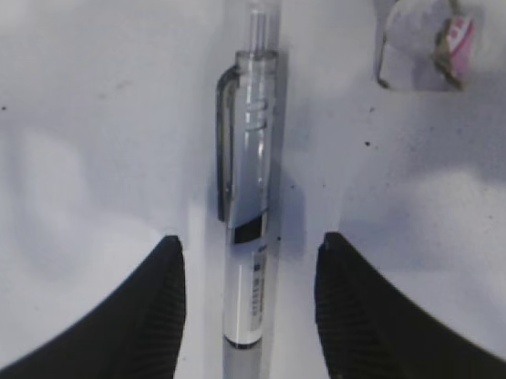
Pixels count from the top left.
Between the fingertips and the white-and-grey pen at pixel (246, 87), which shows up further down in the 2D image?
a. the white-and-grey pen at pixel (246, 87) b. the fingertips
b. the fingertips
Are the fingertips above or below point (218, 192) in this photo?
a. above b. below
b. below
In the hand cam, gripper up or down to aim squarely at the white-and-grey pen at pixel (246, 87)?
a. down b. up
b. up
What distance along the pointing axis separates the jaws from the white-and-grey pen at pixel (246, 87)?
0.3 in
